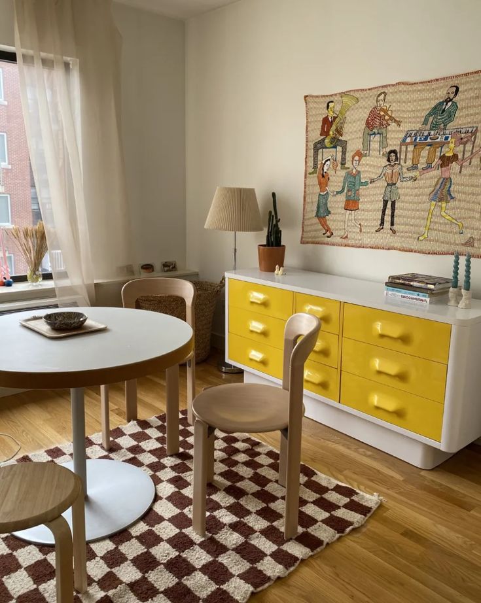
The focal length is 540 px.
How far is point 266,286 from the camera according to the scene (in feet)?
10.0

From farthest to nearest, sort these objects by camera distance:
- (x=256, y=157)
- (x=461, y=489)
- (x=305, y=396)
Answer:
(x=256, y=157) → (x=305, y=396) → (x=461, y=489)

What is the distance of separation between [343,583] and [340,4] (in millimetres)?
2873

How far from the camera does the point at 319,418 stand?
2.96m

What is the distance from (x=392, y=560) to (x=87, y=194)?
2.82 m

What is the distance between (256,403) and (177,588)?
689mm

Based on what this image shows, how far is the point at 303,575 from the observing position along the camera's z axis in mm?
1780

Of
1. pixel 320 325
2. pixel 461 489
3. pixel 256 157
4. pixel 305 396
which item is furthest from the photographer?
pixel 256 157

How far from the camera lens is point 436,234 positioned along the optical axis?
269 centimetres

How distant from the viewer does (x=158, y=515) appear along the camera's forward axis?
209 centimetres

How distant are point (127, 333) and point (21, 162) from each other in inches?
81.6

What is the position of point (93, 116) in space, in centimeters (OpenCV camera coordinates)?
(-97, -122, 353)

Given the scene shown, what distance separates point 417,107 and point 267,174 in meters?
1.15

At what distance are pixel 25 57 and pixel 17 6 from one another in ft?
0.88

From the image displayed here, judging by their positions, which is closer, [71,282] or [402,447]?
[402,447]

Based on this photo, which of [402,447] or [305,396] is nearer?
[402,447]

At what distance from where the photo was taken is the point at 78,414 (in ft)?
6.85

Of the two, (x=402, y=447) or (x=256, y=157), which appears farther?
(x=256, y=157)

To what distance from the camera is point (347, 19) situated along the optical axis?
297 cm

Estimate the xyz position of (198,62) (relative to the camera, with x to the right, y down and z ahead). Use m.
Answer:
(-0.31, -1.79, 4.01)

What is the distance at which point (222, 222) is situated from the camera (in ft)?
11.1

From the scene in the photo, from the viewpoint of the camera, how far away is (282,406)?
6.72 ft

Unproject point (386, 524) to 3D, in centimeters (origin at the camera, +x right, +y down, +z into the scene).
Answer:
(56, 86, 206)
